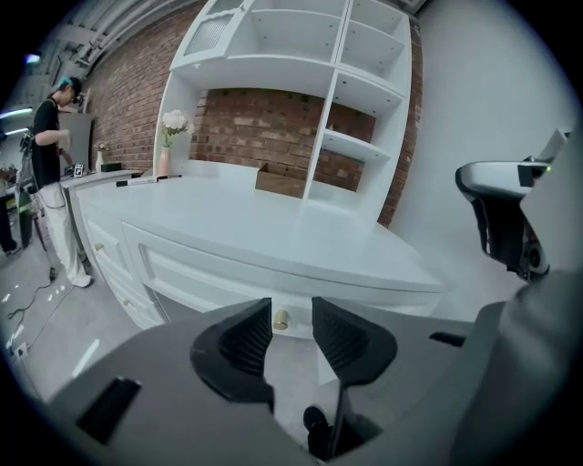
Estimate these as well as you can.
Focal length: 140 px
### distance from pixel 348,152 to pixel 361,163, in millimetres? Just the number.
195

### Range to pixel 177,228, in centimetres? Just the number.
15

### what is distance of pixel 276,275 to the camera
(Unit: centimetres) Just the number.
15

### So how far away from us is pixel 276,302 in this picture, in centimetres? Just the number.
17

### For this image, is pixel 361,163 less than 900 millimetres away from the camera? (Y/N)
Y

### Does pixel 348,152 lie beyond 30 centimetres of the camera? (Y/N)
Y

